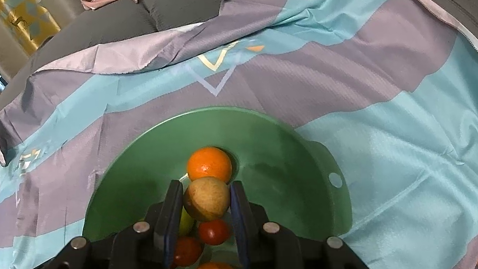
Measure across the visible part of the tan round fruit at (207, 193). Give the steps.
Real size ~ 2.5 cm
Opposite edges: (207, 176), (207, 221)
Size in pixels = 221 - 176 = 45 px
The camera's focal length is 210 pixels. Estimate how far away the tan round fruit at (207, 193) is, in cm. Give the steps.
Distance = focal length * real size / size in pixels = 210 * 2.5 / 45 = 11.7 cm
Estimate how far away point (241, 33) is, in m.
0.378
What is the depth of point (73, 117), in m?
0.465
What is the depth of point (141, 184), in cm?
21.7
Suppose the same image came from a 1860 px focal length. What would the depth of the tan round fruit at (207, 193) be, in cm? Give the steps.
Distance = focal length * real size / size in pixels = 1860 * 2.5 / 45 = 103.3 cm
